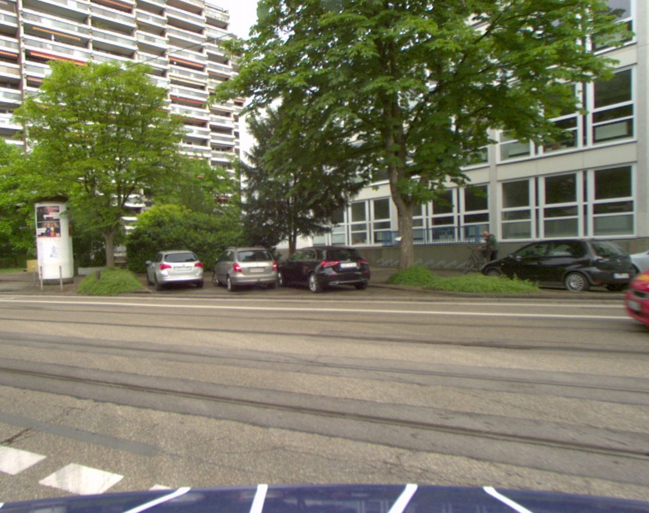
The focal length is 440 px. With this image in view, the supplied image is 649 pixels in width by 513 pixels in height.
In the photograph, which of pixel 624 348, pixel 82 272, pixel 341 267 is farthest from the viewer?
pixel 82 272

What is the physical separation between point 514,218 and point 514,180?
7.25ft

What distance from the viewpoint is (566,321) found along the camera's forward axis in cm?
894

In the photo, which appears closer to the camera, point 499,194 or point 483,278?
point 483,278

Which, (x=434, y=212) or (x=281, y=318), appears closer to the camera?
(x=281, y=318)

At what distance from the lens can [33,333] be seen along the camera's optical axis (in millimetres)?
8032

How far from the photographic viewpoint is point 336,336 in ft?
24.9

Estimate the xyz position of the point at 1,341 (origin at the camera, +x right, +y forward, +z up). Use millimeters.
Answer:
(-5999, 7358, -1564)

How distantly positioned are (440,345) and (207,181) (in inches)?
1964

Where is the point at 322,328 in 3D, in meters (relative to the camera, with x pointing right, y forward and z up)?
(-0.11, 8.21, -1.34)

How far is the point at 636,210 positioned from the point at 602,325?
12.9m

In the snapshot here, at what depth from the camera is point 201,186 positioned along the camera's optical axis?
153 feet

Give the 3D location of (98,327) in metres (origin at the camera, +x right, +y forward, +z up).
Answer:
(-4.84, 8.74, -1.51)

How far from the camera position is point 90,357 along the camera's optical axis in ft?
20.2

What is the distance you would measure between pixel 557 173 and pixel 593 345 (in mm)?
15934

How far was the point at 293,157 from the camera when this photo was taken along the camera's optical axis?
14627mm

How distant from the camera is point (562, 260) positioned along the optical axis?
1232 cm

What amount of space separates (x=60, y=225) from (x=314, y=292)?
13533 mm

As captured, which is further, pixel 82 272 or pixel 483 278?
pixel 82 272

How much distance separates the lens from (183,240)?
74.1ft

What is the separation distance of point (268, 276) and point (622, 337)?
955cm

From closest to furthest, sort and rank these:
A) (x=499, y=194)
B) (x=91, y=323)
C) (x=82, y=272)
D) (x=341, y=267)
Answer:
1. (x=91, y=323)
2. (x=341, y=267)
3. (x=499, y=194)
4. (x=82, y=272)

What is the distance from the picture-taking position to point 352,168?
1822 centimetres
